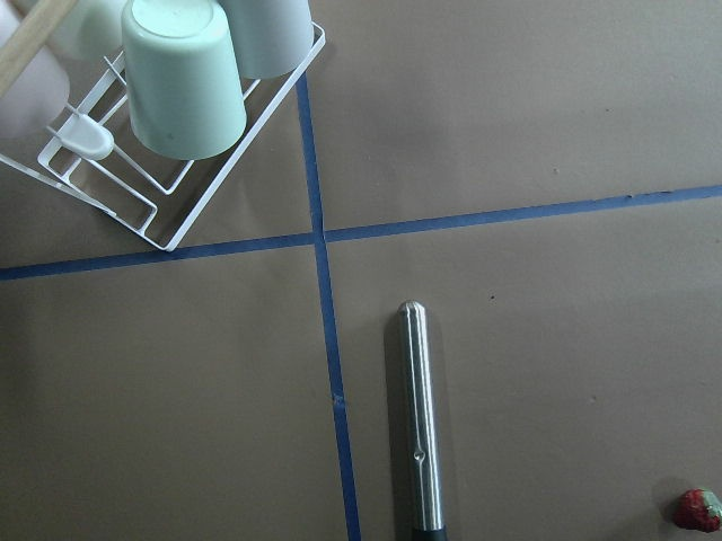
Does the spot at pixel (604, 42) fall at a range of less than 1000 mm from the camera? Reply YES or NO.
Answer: YES
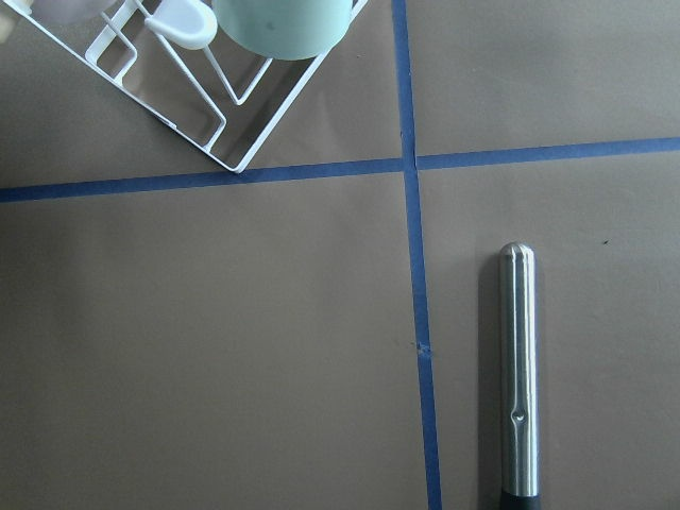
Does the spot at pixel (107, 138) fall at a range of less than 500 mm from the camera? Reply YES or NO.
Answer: YES
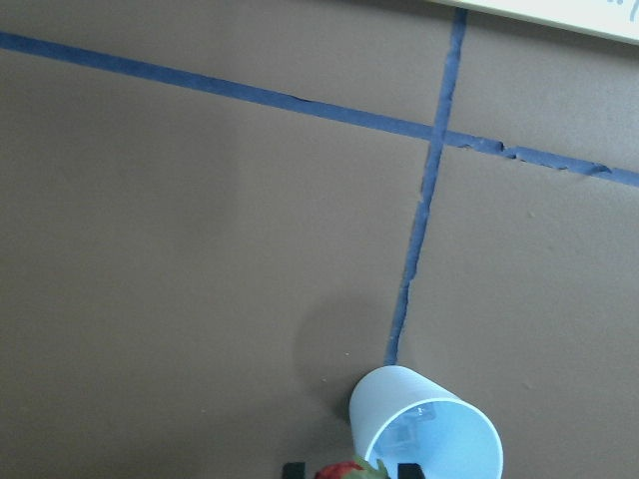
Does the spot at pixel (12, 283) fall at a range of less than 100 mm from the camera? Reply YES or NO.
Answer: NO
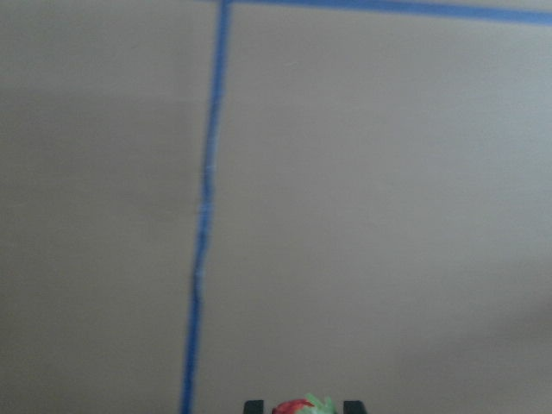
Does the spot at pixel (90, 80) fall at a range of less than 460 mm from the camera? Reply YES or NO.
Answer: YES
